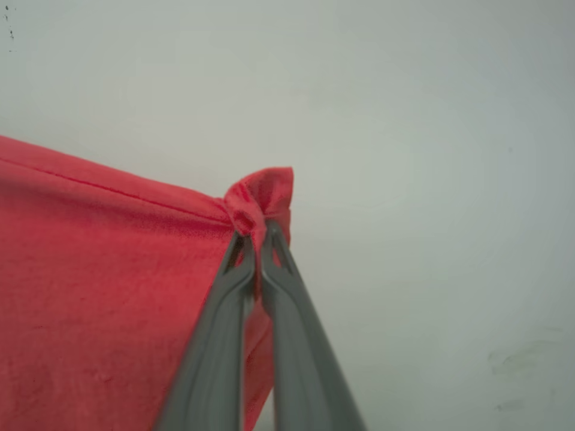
Q: Distance from camera to the spot at pixel 336,159: does it exceed 19 in? Write 1 for yes and 0 for no.
A: 0
Q: Distance from camera to the spot at pixel 211,153: does it exceed 6 in? Write 1 for yes and 0 for no.
A: 1
Q: Distance from camera to the spot at pixel 148,102: does it exceed 21 in? Write 1 for yes and 0 for no.
A: 0
Q: Distance from camera to the spot at pixel 418,161: does it exceed 6 in? Write 1 for yes and 0 for no.
A: 1
Q: Distance from camera to the spot at pixel 458,352: does it exceed 30 in? Write 1 for yes and 0 for no.
A: 0
